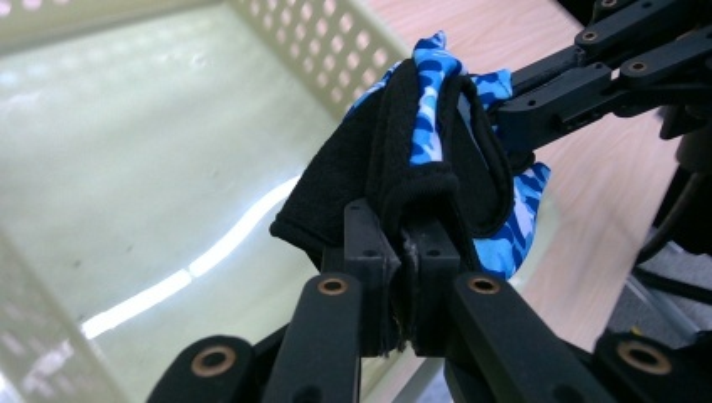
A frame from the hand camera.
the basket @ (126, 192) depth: 7.7 inches
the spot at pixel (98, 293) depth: 6.6 inches
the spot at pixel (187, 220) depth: 7.9 inches
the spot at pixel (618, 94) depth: 5.1 inches
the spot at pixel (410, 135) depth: 3.6 inches
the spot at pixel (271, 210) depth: 8.7 inches
